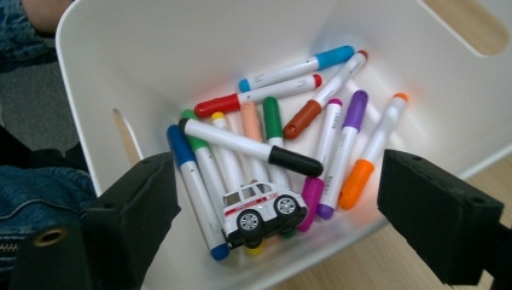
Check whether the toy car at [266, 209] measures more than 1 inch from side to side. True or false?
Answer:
True
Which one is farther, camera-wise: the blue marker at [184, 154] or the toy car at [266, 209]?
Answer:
blue marker
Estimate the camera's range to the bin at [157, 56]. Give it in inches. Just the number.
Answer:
8.0
